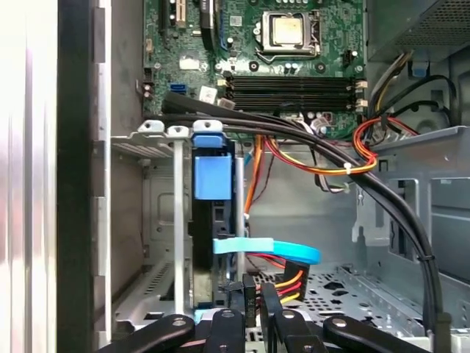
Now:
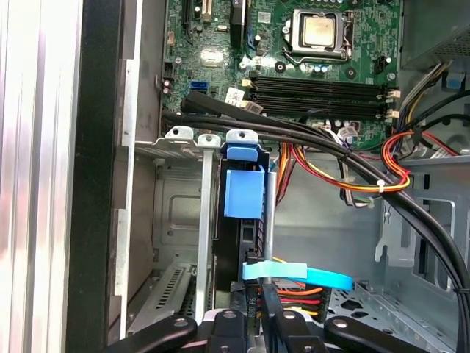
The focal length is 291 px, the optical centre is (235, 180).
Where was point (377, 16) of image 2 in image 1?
[341, 13]
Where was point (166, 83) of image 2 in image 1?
[146, 87]
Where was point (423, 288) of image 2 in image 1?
[398, 264]
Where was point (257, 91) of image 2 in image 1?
[233, 90]
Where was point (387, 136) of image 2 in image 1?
[358, 124]
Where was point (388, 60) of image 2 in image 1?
[354, 54]
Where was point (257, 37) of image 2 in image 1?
[229, 40]
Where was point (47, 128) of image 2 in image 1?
[37, 137]
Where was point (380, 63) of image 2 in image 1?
[346, 57]
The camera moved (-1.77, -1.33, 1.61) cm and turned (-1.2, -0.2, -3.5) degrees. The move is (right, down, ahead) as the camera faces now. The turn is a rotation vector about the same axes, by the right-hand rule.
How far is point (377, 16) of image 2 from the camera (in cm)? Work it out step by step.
In image 1: (341, 13)
Lens distortion: small
Corrected for the turn = (341, 13) rotated by (1.2, 0.2, 3.5) degrees = (354, 12)
Shift in x = 354 - 377 = -23 px
Pixels from centre = 354 - 235 = 119 px
Depth = (focal length * move right - pixels from centre * move ahead) / shift = (291 * (-1.77) - 119 * 1.61) / (-23) = (-515.07 - 191.59) / (-23) = -706.66 / (-23) = 30.7 cm
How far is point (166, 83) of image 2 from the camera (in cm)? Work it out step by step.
In image 1: (146, 87)
Lens distortion: small
Corrected for the turn = (146, 87) rotated by (1.2, 0.2, 3.5) degrees = (153, 75)
Shift in x = 153 - 166 = -13 px
Pixels from centre = 153 - 235 = -82 px
Depth = (focal length * move right - pixels from centre * move ahead) / shift = (291 * (-1.77) - (-82) * 1.61) / (-13) = (-515.07 - (-132.02)) / (-13) = -383.05 / (-13) = 29.5 cm
